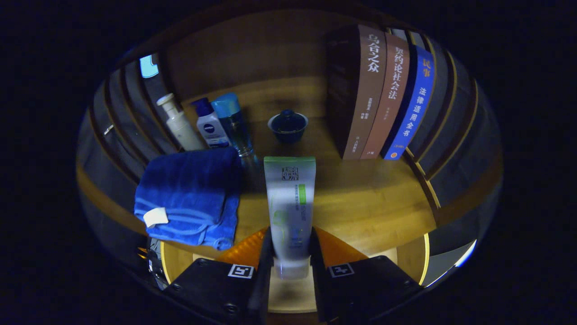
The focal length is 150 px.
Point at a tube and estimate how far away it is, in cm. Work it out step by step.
Pixel: (290, 203)
Edges: (269, 218), (312, 218)
Apparent size = 312 - 269 = 43 px
Real size ≈ 3.4 cm
Distance from the camera = focal length · real size / apparent size = 150 · 3.4 / 43 = 11.9 cm
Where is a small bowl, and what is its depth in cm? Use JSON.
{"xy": [287, 126], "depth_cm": 27.1}
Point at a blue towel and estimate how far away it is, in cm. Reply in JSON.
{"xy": [189, 194], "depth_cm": 15.8}
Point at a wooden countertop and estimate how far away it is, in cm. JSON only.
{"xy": [365, 198], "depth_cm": 20.2}
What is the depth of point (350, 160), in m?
0.254
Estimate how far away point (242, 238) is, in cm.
17.7
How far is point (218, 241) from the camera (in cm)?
15.0
